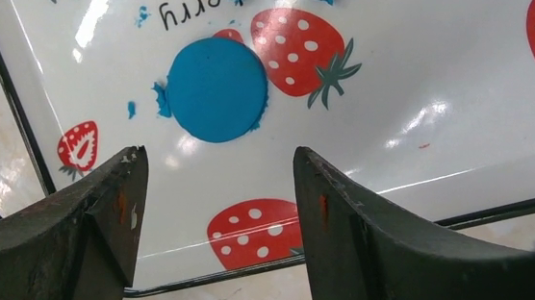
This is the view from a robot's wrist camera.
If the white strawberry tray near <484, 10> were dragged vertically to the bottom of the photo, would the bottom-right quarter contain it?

yes

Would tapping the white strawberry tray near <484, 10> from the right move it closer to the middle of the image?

yes

